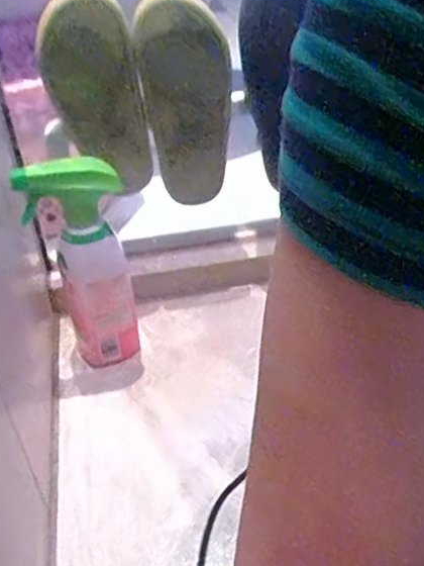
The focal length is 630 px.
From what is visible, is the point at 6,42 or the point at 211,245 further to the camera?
the point at 211,245

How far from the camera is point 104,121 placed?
64.0cm

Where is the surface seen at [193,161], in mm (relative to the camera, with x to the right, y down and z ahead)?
(-20, -128, 669)

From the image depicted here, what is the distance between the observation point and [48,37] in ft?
1.873

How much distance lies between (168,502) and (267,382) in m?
0.352

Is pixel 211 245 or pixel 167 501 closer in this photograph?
pixel 167 501

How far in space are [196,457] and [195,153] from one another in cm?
30.7

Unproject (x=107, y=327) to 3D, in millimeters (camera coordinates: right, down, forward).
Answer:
(-104, 45, 637)

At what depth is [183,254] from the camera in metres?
0.745

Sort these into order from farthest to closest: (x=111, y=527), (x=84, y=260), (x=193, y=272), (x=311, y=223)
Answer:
(x=193, y=272) → (x=84, y=260) → (x=111, y=527) → (x=311, y=223)

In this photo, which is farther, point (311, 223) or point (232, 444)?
point (232, 444)

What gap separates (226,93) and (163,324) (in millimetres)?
259

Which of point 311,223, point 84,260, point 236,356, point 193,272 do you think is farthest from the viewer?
point 193,272

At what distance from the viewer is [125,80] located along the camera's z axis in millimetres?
621

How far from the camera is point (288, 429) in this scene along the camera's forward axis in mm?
243

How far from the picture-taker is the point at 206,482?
56.9 cm

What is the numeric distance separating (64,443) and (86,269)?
0.165 metres

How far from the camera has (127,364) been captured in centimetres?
68.1

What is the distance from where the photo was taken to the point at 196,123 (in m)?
0.652

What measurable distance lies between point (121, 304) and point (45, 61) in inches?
9.36

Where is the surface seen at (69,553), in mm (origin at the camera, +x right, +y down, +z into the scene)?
(-116, 219, 520)

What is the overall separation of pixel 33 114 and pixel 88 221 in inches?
6.71

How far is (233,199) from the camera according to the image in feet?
3.210
